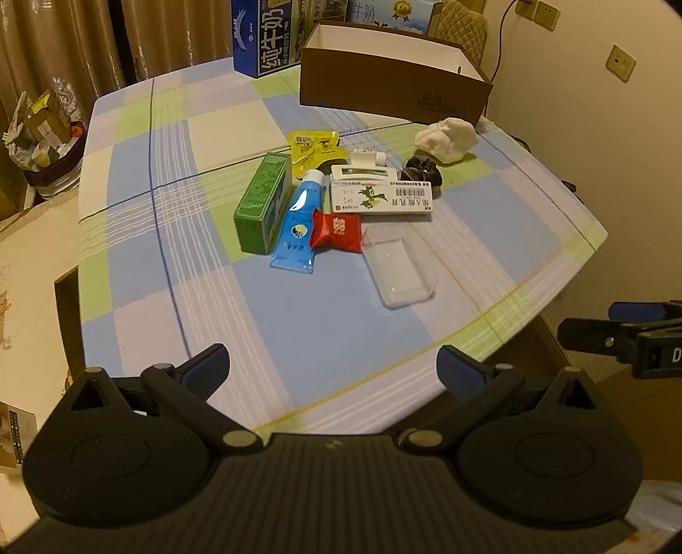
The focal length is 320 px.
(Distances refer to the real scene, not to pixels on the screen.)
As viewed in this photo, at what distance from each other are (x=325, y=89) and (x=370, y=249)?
13.16 inches

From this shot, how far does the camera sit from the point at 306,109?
20.59 inches

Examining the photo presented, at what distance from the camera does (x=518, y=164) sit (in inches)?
19.84

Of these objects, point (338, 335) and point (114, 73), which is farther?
point (114, 73)

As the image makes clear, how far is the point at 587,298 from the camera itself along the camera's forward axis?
2.862ft

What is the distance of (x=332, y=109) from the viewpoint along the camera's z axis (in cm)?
52.9

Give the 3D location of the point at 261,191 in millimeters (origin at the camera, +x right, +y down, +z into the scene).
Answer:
(-75, -84, 321)

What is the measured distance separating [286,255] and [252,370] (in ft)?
0.422

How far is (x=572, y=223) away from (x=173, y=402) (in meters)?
0.592

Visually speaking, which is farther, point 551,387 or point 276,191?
point 276,191

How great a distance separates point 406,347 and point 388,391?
0.048 m

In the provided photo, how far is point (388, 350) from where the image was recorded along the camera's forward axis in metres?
0.293

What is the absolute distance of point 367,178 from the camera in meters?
0.393

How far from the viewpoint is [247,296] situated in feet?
1.026

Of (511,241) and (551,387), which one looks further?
(511,241)

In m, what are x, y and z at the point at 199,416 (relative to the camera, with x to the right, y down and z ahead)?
(-0.033, 0.035, 0.067)

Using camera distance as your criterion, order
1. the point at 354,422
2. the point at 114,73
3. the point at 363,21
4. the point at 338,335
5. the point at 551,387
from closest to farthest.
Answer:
1. the point at 551,387
2. the point at 354,422
3. the point at 338,335
4. the point at 363,21
5. the point at 114,73

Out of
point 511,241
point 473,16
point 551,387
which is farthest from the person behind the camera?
point 473,16

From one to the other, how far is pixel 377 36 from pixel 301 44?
0.582 feet

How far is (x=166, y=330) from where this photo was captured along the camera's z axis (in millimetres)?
282

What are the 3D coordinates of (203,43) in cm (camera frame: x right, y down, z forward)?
(-65.6, -114.8, 120.0)

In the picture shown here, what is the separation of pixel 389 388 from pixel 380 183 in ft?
0.760

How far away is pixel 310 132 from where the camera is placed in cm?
47.2
